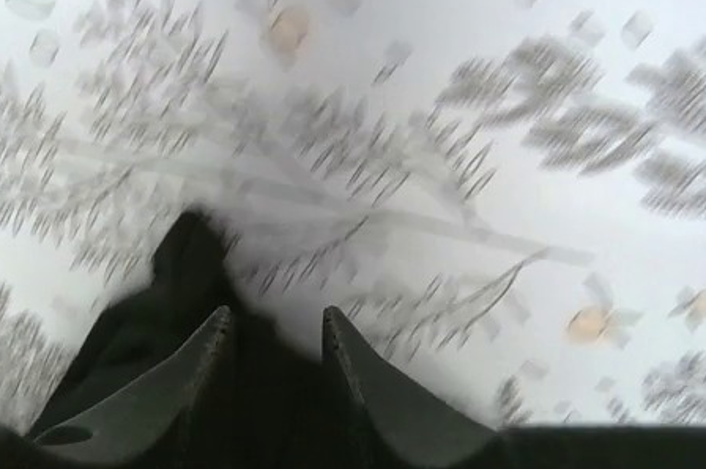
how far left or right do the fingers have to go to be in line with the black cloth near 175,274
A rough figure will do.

3 centimetres left

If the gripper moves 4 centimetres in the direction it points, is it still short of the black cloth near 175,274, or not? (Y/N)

N

